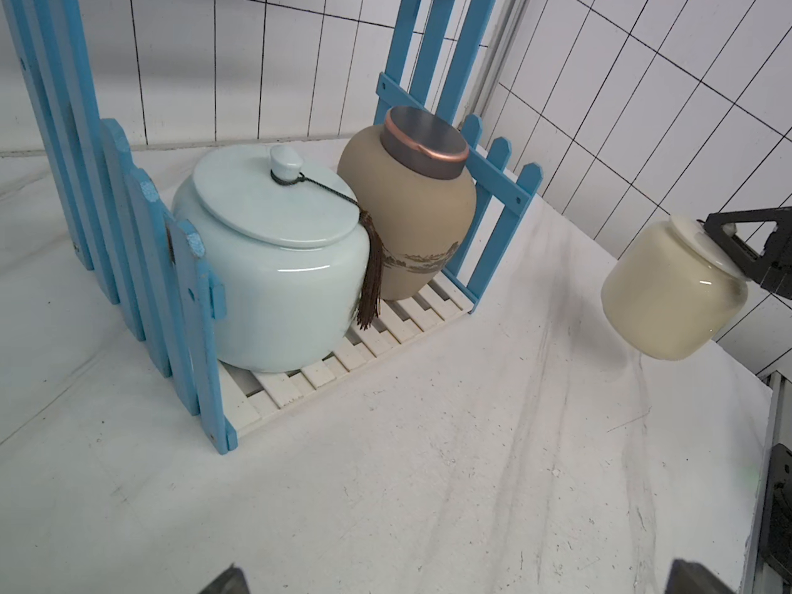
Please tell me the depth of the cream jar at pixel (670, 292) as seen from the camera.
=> 41.0 cm.
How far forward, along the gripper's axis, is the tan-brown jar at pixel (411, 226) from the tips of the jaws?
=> 27.7 cm in the pointing direction.
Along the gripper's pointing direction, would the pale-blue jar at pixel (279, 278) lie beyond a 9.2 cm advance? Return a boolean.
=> True
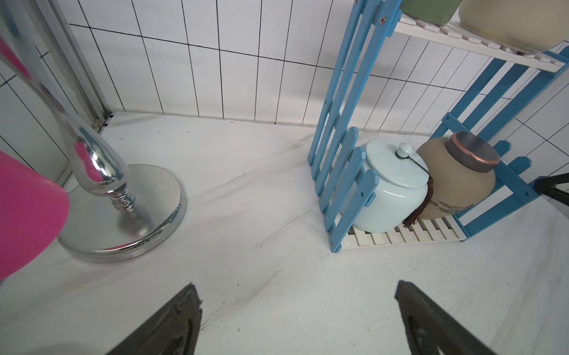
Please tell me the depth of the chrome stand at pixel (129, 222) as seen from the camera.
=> 26.7 cm.
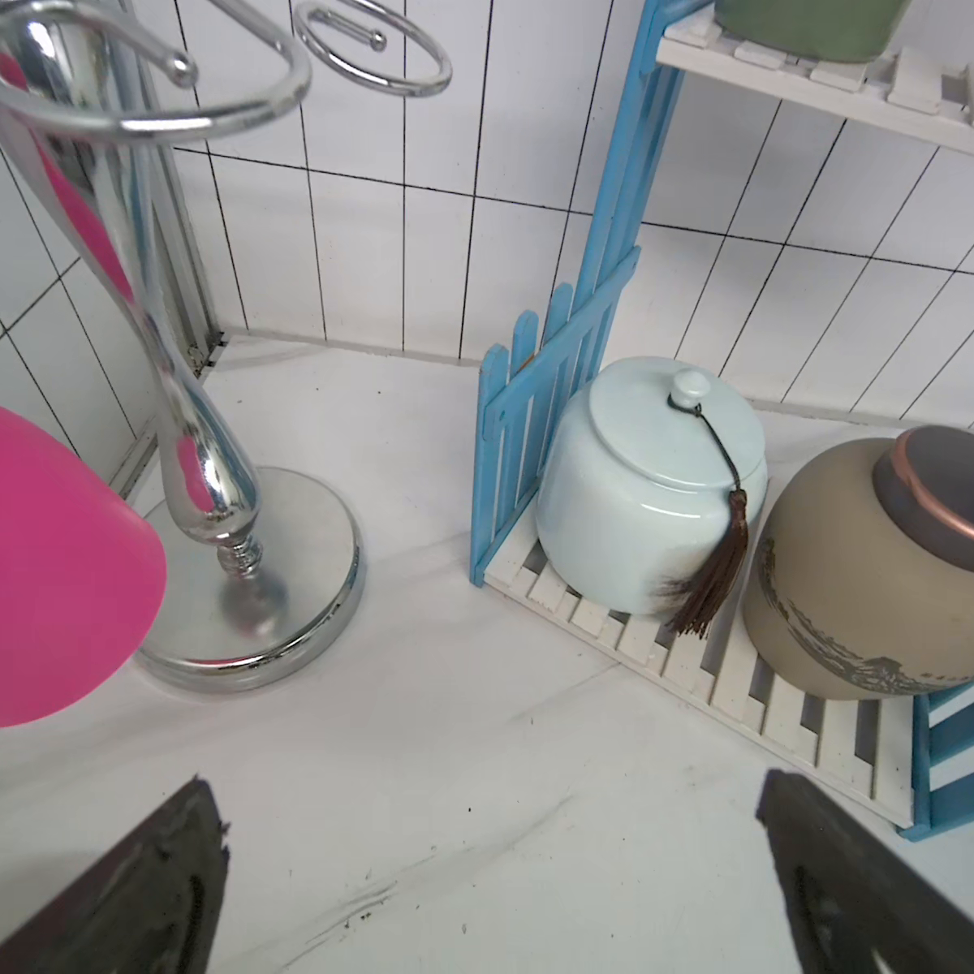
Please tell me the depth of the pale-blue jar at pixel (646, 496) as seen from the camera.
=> 28.7 cm.
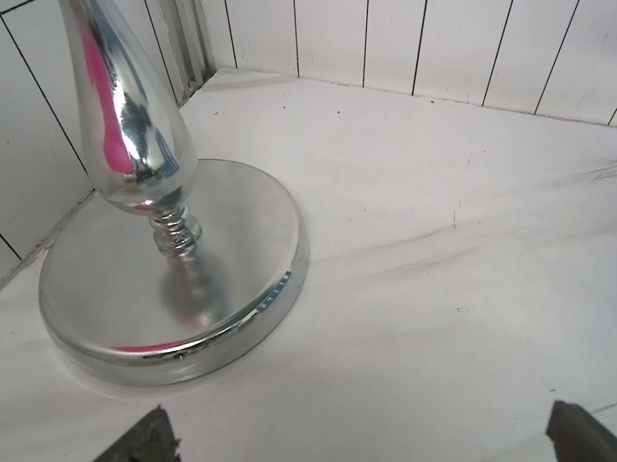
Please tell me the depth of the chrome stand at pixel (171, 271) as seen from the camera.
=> 20.8 cm.
